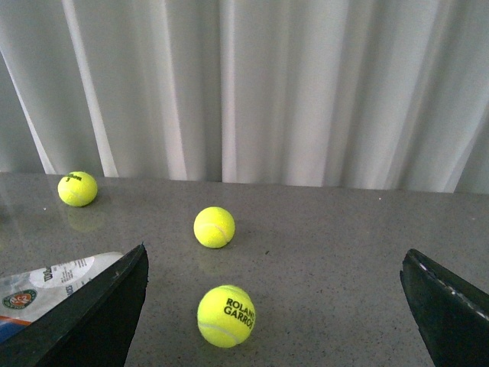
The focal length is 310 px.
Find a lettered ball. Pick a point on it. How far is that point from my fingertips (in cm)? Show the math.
Where the fingertips would meet: at (268, 255), depth ≈ 10.0 cm
Lettered ball: at (226, 316), depth ≈ 31.9 cm
Forward = object depth - fingertip depth = 31.9 - 10.0 = 21.9 cm
Right of the fingertips ≈ -2.7 cm
Down from the fingertips ≈ 11.4 cm
Straight-line distance = √(forward² + right² + down²) = √(21.9² + (-2.7)² + 11.4²) = 24.8 cm
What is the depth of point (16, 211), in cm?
58.6
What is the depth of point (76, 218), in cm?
56.8
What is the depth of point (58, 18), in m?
0.546
